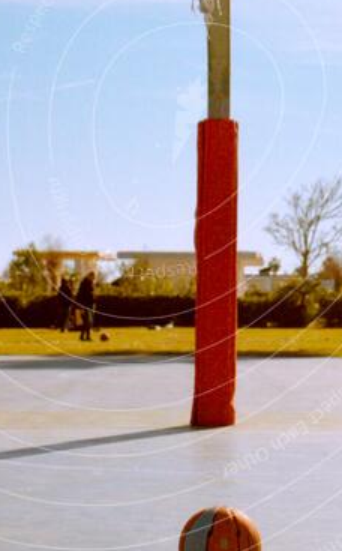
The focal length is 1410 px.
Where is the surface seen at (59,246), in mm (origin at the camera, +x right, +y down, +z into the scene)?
(-4206, -1077, 53395)

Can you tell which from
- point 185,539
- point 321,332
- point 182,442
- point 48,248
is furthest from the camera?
point 48,248

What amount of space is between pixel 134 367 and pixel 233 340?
11713 mm

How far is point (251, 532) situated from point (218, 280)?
26.7 ft

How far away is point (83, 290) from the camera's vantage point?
33.4 m

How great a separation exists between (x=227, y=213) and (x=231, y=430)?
237 cm

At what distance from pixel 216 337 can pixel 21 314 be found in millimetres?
30263

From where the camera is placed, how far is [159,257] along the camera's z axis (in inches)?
2654

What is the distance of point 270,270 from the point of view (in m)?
63.0

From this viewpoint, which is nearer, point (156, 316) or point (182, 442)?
point (182, 442)

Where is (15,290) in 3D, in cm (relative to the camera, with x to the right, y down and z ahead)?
(-517, 49, 4739)

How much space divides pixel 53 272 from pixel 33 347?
1780cm

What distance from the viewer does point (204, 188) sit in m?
15.7

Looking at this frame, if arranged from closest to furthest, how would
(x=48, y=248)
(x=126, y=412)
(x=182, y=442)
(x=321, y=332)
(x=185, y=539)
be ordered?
(x=185, y=539)
(x=182, y=442)
(x=126, y=412)
(x=321, y=332)
(x=48, y=248)

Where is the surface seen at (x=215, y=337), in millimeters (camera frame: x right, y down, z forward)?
(486, 671, 15610)

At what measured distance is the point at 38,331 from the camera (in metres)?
43.3

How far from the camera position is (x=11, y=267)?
50531mm

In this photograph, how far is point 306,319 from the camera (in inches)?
1757

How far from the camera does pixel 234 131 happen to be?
51.8 feet

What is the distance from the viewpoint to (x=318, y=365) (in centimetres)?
2784

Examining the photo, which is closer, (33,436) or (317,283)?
(33,436)

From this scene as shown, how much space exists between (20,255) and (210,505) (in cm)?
4036

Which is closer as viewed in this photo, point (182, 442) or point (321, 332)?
point (182, 442)
